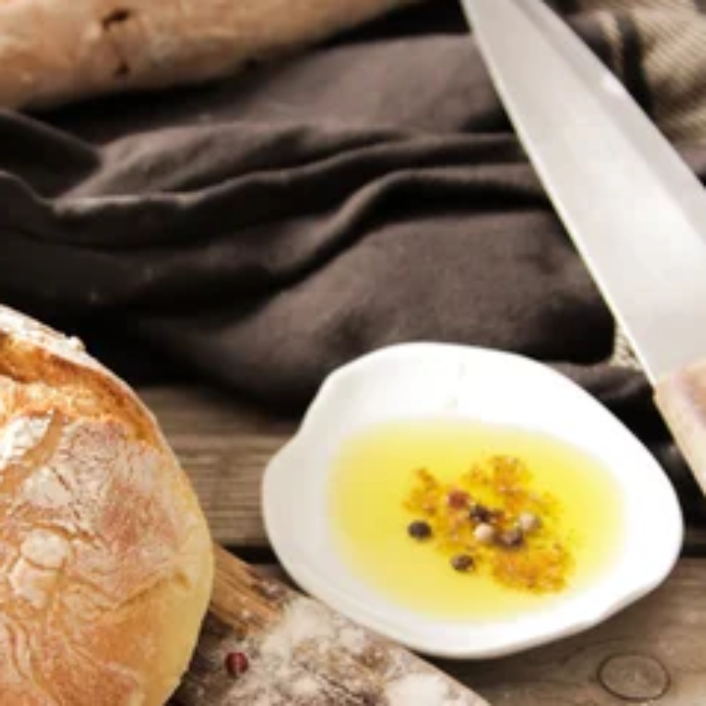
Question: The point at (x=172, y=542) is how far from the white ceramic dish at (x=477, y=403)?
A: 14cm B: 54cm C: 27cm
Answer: A

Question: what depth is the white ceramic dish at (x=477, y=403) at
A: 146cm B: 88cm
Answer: B

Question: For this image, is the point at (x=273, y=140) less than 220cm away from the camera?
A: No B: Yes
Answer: B

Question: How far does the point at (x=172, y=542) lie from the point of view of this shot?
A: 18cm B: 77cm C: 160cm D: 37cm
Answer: B

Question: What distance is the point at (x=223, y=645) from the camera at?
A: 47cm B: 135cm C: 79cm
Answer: C

